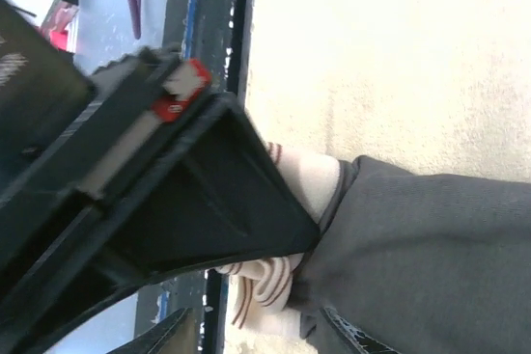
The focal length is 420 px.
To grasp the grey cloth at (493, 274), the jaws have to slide right.
